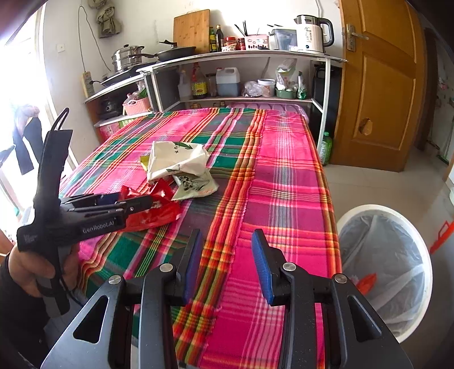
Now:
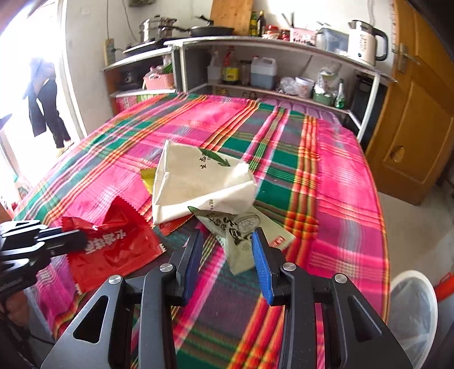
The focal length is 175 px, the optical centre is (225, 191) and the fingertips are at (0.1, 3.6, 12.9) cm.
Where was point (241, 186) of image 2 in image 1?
[197, 155]
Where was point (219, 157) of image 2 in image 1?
[185, 144]
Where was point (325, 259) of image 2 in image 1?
[262, 190]
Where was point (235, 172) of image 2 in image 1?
[195, 151]
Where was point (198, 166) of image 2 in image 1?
[173, 152]
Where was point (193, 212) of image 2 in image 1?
[170, 172]
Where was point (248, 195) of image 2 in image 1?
[202, 160]
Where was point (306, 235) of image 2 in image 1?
[246, 178]
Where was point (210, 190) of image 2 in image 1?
[180, 161]
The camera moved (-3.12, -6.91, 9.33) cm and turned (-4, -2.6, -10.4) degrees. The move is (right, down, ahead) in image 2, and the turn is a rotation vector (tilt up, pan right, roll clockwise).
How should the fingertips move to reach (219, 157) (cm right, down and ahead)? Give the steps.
Match in image 1: (185, 144)
Lens distortion: too large to triangulate
Depth by eye ≈ 15.8 cm
Right of the camera = (x − centre x) × depth ÷ focal length = (219 − 225) × 15.8 ÷ 175 = -0.5 cm
Down from the camera = (y − centre y) × depth ÷ focal length = (157 − 191) × 15.8 ÷ 175 = -3.1 cm
From the fingertips = (right, down, depth) − fingertips = (-0.5, -3.1, 15.8) − (0.1, 3.6, 12.9) = (-0.6, -6.7, 2.9) cm
If I closed now, would that point be between the fingertips? no
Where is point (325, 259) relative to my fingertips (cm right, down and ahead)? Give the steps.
Match in image 1: (262, 190)
Lens distortion: too large to triangulate
Depth by eye ≈ 13.0 cm
Right of the camera ≈ 8.9 cm
Down from the camera ≈ 6.1 cm
From the fingertips = (right, down, depth) − fingertips = (8.9, 6.1, 13.0) − (0.1, 3.6, 12.9) = (8.8, 2.5, 0.1) cm
If I closed now, would that point be between the fingertips? no
